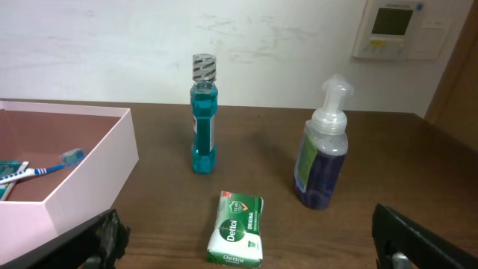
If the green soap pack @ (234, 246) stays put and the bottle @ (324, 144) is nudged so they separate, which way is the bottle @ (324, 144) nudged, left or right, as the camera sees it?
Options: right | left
right
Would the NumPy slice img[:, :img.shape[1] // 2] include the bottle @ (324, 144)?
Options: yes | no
no
